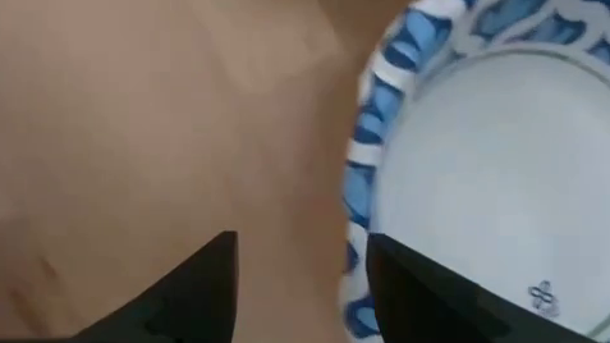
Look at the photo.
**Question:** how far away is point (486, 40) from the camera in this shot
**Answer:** 16.3cm.

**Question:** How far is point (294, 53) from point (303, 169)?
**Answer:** 4.7cm.

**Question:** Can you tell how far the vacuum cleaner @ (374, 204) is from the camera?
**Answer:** Not found.

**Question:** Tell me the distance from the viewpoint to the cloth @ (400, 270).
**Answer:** No cloth in view.

